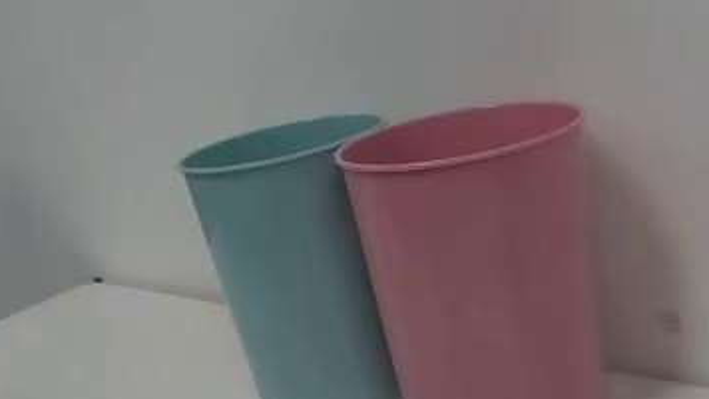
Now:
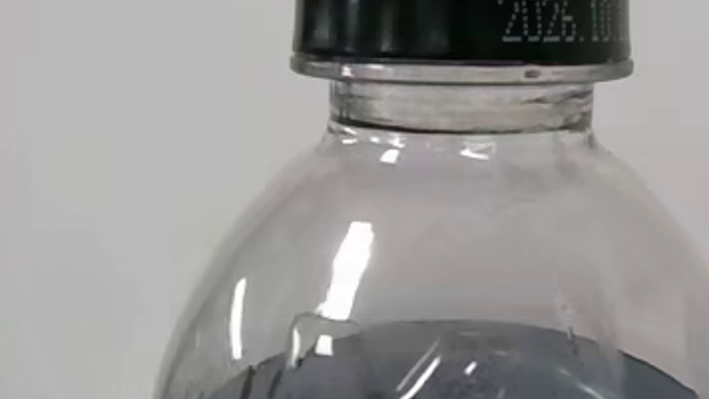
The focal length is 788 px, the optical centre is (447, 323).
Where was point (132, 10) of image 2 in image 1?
out of view
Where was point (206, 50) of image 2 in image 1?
out of view
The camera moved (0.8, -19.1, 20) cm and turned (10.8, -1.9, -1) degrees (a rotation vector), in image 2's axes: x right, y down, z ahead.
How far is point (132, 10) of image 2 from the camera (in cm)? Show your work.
In image 1: out of view, so can't triangulate
Depth by eye ≈ 48.9 cm
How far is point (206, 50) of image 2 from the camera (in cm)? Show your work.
In image 1: out of view, so can't triangulate
Depth by eye ≈ 45.9 cm
